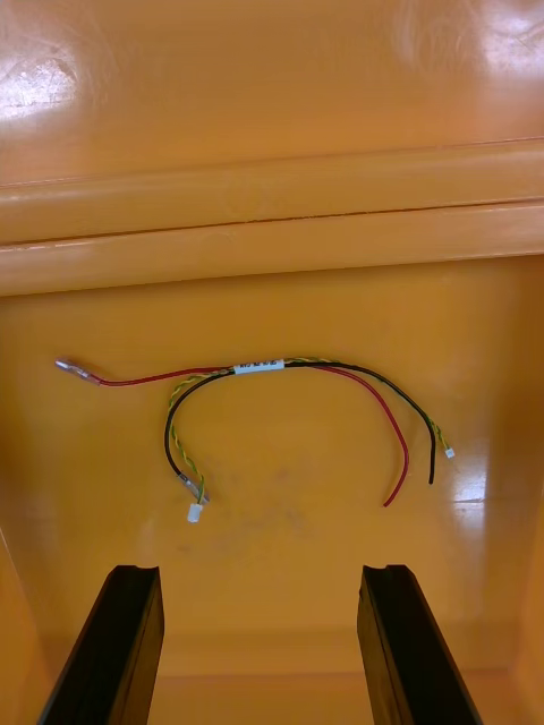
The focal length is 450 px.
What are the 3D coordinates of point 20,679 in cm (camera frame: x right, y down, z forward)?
(-14.6, 19.2, 26.7)

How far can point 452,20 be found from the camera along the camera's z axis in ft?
0.54

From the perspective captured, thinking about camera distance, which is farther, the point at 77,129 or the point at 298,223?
the point at 77,129

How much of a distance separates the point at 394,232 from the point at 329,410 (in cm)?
11.1

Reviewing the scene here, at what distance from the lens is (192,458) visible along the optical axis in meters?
0.23

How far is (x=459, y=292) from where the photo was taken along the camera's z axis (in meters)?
0.20

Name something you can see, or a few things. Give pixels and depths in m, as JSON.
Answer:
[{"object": "white label", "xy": [257, 364], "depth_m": 0.213}]

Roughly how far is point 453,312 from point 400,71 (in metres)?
0.10

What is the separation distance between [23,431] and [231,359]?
11.6 centimetres

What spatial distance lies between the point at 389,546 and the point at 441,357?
0.375ft

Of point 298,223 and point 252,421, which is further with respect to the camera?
point 252,421

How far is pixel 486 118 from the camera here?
0.17 m

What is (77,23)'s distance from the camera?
167mm

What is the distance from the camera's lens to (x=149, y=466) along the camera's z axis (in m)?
0.23

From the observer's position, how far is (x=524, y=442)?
226mm

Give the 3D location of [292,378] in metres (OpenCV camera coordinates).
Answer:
(0.015, 0.008, 0.216)

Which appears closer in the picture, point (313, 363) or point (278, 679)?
point (313, 363)

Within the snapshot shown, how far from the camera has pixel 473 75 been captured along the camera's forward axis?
0.17m
